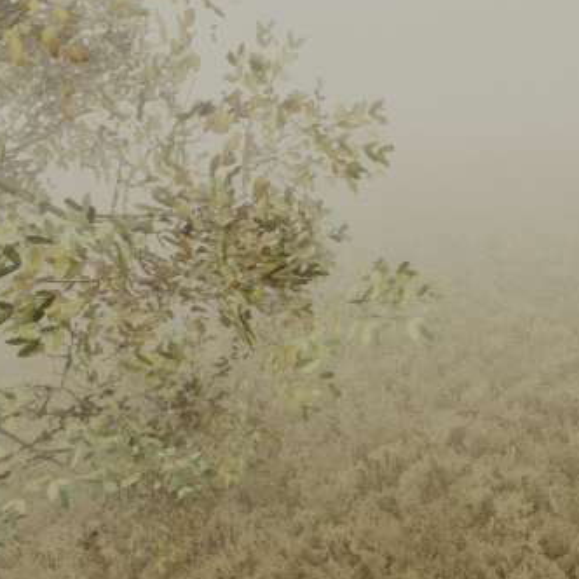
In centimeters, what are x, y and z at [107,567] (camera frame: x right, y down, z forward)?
(-235, 376, 844)

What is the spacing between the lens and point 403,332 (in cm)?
1270

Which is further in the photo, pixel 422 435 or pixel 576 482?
pixel 422 435

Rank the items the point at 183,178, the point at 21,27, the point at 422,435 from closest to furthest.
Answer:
the point at 21,27 → the point at 183,178 → the point at 422,435

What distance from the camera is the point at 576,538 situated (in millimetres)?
6486

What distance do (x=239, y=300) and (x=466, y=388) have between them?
751 centimetres

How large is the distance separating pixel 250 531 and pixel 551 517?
384 cm

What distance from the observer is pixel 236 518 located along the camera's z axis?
25.8 feet

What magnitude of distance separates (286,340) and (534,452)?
4.93 meters

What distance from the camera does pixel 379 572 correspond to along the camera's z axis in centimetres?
695

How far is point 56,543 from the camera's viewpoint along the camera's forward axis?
8.32 meters

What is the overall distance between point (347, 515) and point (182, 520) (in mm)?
2261

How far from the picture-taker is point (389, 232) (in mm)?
20297

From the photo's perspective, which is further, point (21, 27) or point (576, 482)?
point (576, 482)

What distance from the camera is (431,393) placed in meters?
9.61

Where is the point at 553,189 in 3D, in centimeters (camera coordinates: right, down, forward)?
(1190, -453, 2314)

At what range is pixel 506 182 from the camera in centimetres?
2542

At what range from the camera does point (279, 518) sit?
8.03 metres

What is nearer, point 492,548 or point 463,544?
point 492,548

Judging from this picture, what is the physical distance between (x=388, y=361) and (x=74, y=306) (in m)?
8.14

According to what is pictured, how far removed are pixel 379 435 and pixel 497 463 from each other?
1972 millimetres

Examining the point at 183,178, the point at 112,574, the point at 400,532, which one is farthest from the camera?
the point at 112,574
